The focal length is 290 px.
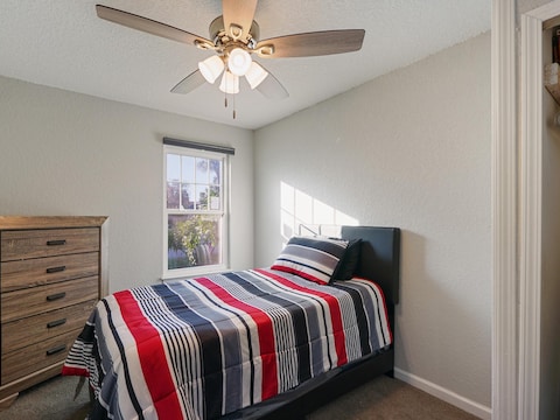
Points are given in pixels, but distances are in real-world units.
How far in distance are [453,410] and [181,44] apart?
9.76 ft

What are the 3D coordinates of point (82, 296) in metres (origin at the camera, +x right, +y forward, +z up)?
(-1.56, 2.12, -0.68)

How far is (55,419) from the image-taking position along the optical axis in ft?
5.40

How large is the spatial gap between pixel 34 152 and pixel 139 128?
94 centimetres

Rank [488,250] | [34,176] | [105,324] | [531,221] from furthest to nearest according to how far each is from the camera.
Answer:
1. [34,176]
2. [488,250]
3. [105,324]
4. [531,221]

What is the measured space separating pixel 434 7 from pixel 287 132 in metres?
1.88

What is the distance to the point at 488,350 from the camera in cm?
192

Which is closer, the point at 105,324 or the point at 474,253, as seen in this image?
the point at 105,324

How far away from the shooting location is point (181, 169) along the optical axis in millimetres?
3259

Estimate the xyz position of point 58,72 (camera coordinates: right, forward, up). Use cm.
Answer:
(-177, 215, 109)

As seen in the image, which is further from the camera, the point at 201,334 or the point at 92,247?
the point at 92,247

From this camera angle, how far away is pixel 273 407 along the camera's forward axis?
60.1 inches

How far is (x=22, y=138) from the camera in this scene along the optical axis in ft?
7.34

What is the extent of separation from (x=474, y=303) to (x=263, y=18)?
85.9 inches

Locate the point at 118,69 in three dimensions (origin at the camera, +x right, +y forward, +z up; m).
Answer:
(-1.27, 2.14, 1.10)

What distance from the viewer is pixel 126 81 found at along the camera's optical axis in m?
2.33

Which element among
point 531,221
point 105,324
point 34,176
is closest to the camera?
point 531,221

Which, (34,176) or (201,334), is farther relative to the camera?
(34,176)

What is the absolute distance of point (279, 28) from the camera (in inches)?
69.3

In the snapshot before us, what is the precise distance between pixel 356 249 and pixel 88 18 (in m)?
2.41

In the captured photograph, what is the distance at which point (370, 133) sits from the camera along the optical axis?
8.38ft

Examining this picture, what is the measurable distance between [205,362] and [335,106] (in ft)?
7.99

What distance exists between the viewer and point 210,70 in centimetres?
154
